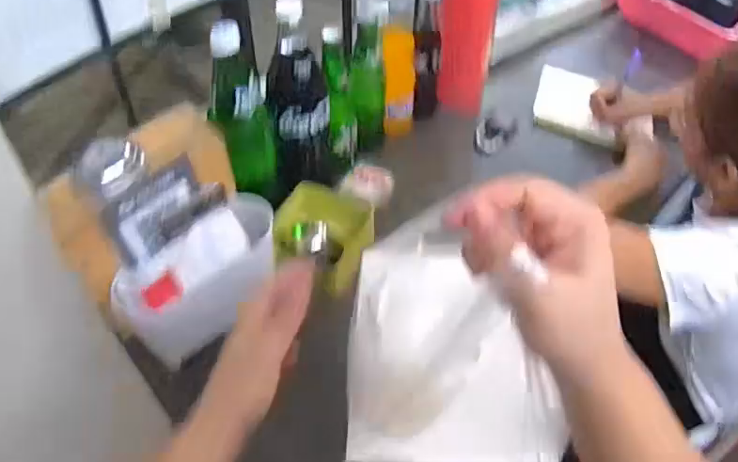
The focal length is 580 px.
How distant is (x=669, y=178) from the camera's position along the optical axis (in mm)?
847

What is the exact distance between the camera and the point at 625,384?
0.280 m

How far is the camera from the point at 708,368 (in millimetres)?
721

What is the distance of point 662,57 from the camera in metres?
1.213

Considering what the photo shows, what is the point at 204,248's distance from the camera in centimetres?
59.2

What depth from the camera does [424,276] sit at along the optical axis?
37.3 cm

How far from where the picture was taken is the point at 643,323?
0.802 metres

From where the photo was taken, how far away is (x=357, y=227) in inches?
28.19

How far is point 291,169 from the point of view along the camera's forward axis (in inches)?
28.06
